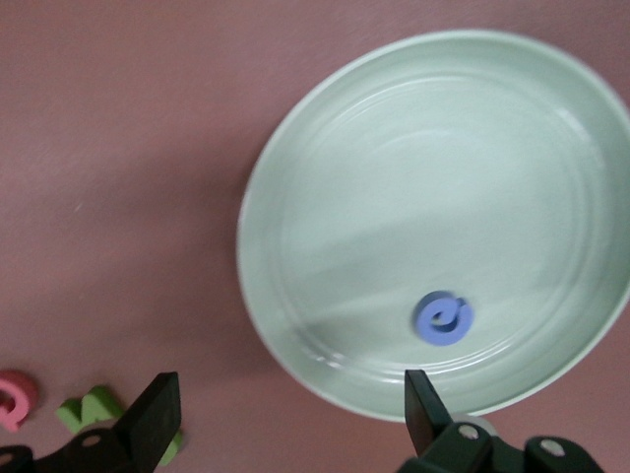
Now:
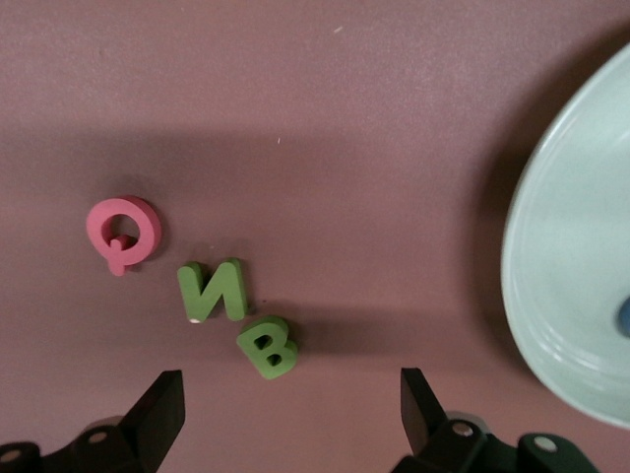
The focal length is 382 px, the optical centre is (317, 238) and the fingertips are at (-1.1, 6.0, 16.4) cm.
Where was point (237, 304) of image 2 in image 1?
[110, 419]
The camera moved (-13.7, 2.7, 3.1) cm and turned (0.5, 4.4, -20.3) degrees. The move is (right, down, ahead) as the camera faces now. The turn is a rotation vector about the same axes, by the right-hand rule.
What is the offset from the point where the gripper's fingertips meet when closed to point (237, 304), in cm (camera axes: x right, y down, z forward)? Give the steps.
Match in image 1: (110, 419)
Lens distortion: small
Without the rotation = (110, 419) rotated by (-0.5, -4.4, 20.3) degrees = (15, 339)
Parallax in x = 15 - 237 = -222 px
Pixels from centre = 15 - 317 = -302 px
Depth = (focal length × move right - pixels from centre × move ahead) / parallax = (382 × (-13.7) - (-302) × 3.1) / (-222) = (-5233.4 - (-936.2)) / (-222) = -4297.2 / (-222) = 19.4 cm
Right of the camera = (x - centre x) × depth / focal length = (237 - 317) × 19.4 / 382 = -4.1 cm
Down from the camera = (y - centre y) × depth / focal length = (304 - 238) × 19.4 / 382 = 3.4 cm
From the fingertips = (right, down, depth) - fingertips = (-4.1, 3.4, 19.4) - (-1.1, 6.0, 16.4) = (-3.0, -2.6, 3.0) cm
Between the fingers? no
